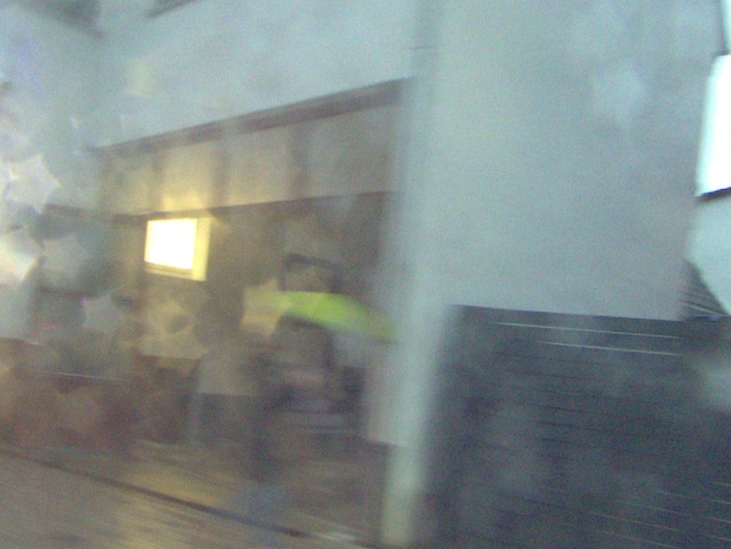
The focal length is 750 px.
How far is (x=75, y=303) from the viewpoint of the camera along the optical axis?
26.4ft

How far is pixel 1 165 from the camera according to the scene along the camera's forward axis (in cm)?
835

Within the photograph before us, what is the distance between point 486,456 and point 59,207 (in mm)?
5944

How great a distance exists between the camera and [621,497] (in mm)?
5243

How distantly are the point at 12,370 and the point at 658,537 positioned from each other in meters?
6.81

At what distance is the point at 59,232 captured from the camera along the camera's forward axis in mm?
8228

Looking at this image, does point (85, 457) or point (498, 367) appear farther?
point (85, 457)

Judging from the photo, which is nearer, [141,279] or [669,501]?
[669,501]

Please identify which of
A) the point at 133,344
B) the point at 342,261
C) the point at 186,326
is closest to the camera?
the point at 133,344

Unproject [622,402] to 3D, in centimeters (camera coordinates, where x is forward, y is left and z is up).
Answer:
(534, -173, -85)

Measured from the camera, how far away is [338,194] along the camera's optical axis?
6589 mm

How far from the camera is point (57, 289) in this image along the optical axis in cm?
800

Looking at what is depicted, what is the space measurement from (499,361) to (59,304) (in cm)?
488

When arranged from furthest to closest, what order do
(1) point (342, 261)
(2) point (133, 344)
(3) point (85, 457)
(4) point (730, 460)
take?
(1) point (342, 261) → (2) point (133, 344) → (3) point (85, 457) → (4) point (730, 460)

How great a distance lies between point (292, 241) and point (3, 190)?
463 cm

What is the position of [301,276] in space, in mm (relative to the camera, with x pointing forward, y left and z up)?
(12068, 1036, -36)

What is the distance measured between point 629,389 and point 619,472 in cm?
55

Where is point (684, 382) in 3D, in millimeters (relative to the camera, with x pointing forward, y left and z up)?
(5198, -2073, -697)

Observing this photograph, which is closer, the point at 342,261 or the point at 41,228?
the point at 41,228

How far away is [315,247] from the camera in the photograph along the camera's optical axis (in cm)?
1223

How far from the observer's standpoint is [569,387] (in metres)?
5.51

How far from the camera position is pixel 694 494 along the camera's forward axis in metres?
5.06

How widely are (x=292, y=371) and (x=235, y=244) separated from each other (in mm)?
6557
